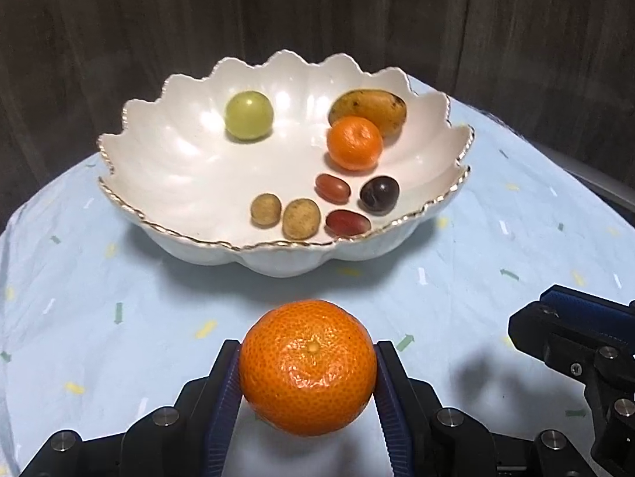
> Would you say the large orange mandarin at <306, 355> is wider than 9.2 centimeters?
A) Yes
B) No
B
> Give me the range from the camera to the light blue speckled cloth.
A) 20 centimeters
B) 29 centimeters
A
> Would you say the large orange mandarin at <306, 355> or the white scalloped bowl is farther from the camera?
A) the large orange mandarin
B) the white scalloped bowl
B
